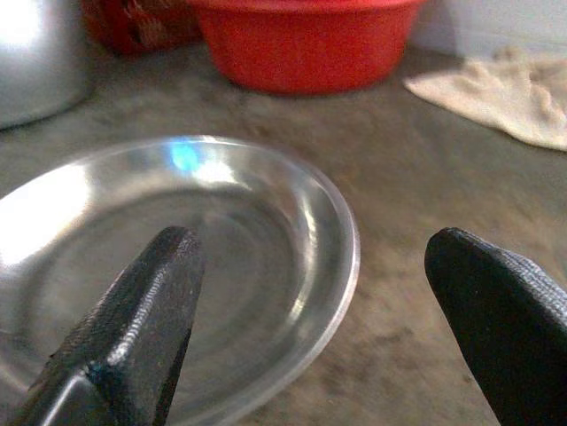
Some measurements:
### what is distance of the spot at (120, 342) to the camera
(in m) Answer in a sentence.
In camera coordinates, the spot at (120, 342) has a depth of 0.058 m.

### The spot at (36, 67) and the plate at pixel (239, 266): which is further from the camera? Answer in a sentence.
Comparing the plate at pixel (239, 266) and the spot at (36, 67), the more distant object is the spot at (36, 67).

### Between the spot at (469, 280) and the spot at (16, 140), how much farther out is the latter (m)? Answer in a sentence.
The camera's distance to the spot at (16, 140) is greater than its distance to the spot at (469, 280) by 0.229 m.

